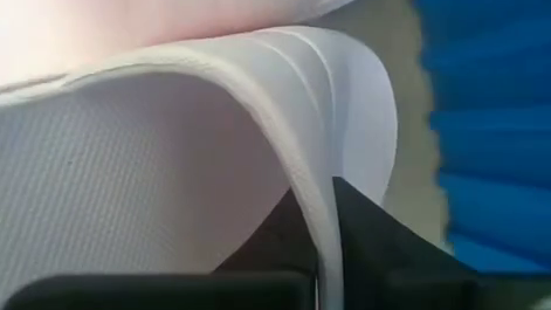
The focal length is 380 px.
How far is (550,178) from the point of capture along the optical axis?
138mm

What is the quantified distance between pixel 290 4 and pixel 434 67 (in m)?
0.079

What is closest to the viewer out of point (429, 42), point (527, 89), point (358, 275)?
point (358, 275)

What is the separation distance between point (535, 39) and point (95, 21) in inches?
6.76

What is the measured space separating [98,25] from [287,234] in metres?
0.132

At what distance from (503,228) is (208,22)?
0.159m

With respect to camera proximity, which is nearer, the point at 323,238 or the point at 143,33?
the point at 323,238

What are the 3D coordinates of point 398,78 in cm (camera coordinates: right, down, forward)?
(6.3, -3.9, 18.8)

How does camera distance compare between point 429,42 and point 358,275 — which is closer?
point 358,275

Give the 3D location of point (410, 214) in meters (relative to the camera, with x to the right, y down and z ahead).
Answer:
(0.070, 0.031, 0.194)

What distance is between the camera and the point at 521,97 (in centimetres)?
14.3

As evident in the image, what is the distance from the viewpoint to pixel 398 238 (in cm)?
6.7

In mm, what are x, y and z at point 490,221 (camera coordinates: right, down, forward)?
(99, 31, 171)

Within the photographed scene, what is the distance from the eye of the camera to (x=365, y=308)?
0.068m

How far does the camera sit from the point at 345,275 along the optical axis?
0.080 metres

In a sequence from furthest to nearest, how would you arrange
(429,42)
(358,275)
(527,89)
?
(429,42)
(527,89)
(358,275)

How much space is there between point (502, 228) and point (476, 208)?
0.015m

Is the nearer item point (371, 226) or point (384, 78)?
point (371, 226)

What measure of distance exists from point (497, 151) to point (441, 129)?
0.034 m

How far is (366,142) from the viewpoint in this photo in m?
0.167

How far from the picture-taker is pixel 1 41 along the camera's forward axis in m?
0.146

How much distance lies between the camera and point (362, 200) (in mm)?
85

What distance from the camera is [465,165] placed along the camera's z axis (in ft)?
0.588
